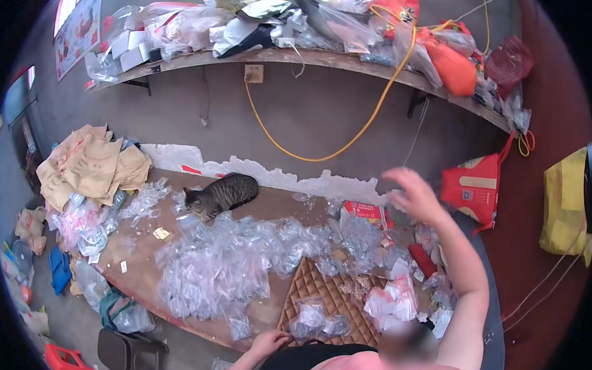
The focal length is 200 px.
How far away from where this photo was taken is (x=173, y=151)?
115.0cm

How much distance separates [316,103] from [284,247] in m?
0.643

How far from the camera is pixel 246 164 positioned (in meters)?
1.110

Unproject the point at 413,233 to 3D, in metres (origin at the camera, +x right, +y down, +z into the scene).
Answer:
(0.658, 0.271, 0.955)

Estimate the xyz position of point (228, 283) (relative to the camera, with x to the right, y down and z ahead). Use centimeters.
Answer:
(-26.2, 38.1, 66.9)

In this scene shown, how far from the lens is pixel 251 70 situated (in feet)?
2.524

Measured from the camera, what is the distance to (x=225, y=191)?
994 mm

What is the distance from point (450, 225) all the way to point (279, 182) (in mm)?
944

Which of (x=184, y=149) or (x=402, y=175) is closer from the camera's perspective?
(x=402, y=175)

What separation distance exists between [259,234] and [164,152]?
3.017ft

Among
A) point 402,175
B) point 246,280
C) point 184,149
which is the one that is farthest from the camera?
point 184,149

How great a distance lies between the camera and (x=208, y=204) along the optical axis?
941 mm

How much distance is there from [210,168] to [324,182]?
71.4 cm

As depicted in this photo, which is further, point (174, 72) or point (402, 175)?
point (174, 72)

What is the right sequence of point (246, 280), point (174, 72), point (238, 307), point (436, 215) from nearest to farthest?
point (436, 215), point (238, 307), point (246, 280), point (174, 72)

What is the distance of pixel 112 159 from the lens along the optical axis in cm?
97.9

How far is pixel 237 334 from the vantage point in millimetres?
565

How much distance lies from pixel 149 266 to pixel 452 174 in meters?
1.468

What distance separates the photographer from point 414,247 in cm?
87.6

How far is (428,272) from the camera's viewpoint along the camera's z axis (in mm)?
756

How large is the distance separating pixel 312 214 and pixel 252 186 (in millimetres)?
362

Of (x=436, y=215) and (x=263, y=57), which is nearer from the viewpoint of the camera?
(x=436, y=215)

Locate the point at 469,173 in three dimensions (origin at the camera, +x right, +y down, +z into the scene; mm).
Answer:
(730, -55, 599)
